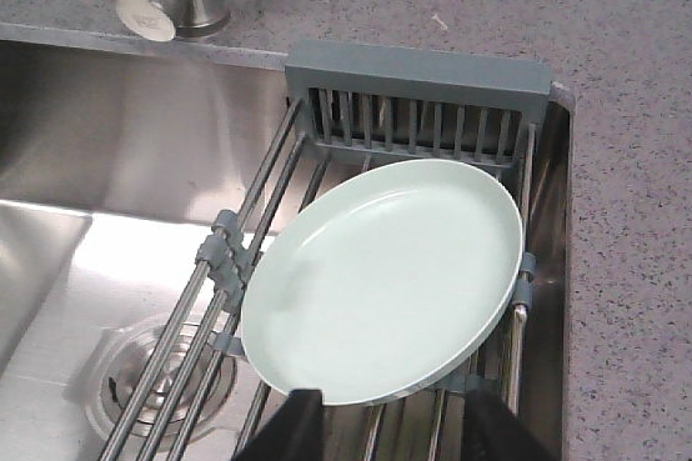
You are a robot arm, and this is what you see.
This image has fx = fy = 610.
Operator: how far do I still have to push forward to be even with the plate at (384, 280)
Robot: 255 millimetres
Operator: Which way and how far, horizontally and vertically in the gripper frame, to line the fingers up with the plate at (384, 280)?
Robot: 6 millimetres to the left / 67 millimetres down
